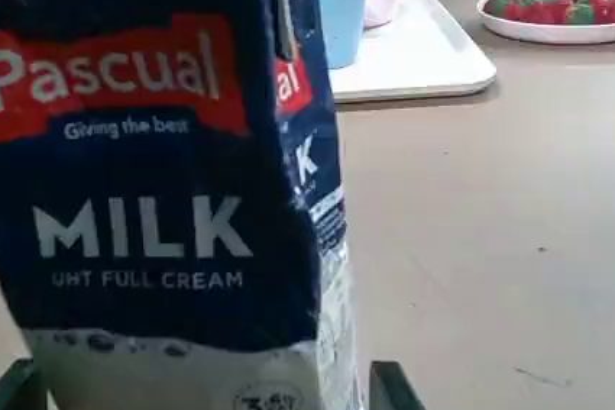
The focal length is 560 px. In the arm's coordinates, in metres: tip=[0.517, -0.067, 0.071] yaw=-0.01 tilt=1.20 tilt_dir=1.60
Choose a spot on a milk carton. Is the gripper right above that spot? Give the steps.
Milk carton: at (171, 184)
Where the gripper would land: below the image
Offset right in the image: about 0.003 m
Offset up in the image: about -0.024 m (measured parallel to the ground, though from here the point appears above the landing spot)
Image right, in the arm's axes = (cos(yaw), sin(yaw)) = (cos(-0.01), sin(-0.01)) = (1.000, -0.010)
Image up, in the arm's axes = (-sin(yaw), cos(yaw)) = (0.010, 1.000)
Move = offset right * image right + offset up * image up = 0.003 * (1.000, -0.010) + (-0.024) * (0.010, 1.000) = (0.003, -0.024) m
New position = tip + move = (0.517, -0.067) + (0.003, -0.024) = (0.520, -0.091) m
Distance to move = sqrt(0.003^2 + (-0.024)^2) = 0.024 m
Lined up (within 0.02 m)? 0.024 >= 0.02, so no
